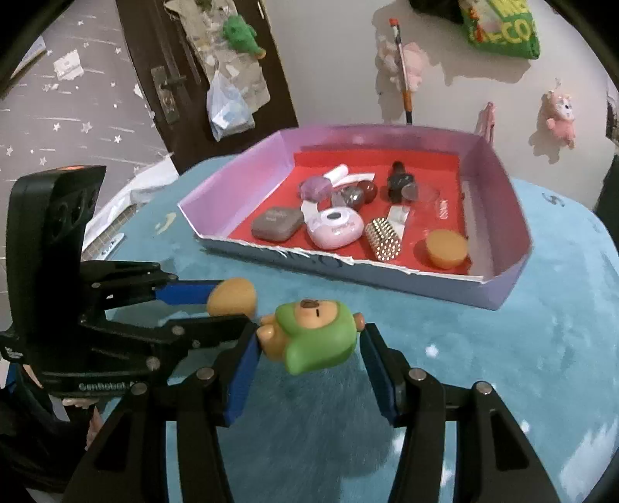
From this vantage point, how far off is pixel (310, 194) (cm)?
28.1 centimeters or so.
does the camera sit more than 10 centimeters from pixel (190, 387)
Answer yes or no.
No
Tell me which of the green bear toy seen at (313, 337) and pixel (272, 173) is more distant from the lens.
Pixel (272, 173), by depth.
